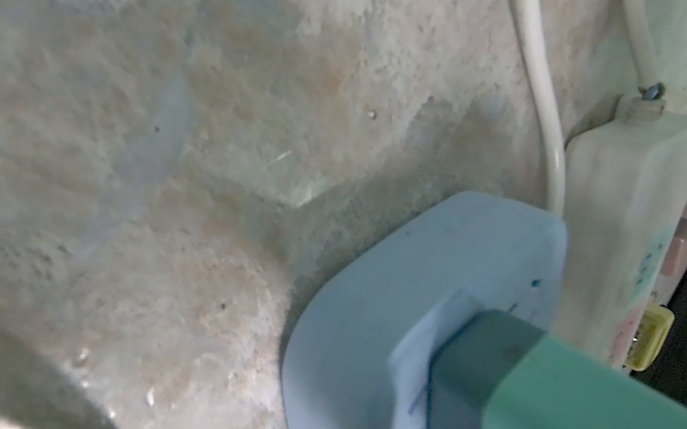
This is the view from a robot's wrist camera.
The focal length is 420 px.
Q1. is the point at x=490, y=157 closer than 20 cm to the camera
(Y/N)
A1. Y.

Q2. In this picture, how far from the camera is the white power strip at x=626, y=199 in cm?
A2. 18.9

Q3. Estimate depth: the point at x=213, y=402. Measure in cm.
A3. 10.0

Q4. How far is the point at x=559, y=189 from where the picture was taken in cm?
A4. 19.4

